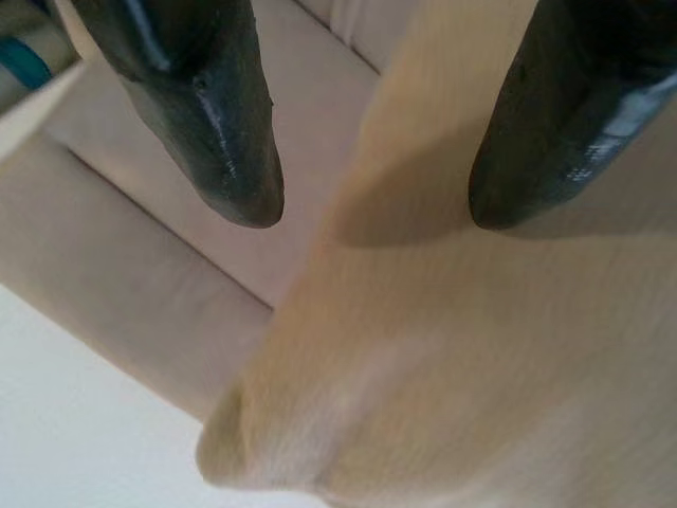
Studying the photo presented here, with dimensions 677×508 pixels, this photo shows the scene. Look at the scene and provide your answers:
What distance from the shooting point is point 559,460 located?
0.325 ft

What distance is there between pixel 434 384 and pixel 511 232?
0.042 meters

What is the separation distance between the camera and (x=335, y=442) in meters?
0.104

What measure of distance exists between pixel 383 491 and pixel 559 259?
71 millimetres

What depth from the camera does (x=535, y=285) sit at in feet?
0.327

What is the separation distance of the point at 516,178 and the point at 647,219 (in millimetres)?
35

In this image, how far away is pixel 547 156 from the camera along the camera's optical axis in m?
0.070

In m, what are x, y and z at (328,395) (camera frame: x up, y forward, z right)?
(-0.033, 0.103, -0.003)

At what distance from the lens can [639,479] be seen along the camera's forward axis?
0.315 feet

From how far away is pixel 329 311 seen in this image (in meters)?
0.106

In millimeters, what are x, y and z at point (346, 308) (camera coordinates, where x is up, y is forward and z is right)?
(-12, 106, 2)

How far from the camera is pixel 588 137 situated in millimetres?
63

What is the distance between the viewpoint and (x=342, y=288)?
0.107m

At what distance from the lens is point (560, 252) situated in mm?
100

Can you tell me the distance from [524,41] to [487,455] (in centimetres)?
9.0

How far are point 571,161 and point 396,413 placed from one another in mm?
69

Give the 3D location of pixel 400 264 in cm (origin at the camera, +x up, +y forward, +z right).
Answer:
(-0.1, 10.2, 1.5)

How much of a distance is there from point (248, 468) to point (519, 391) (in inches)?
2.73
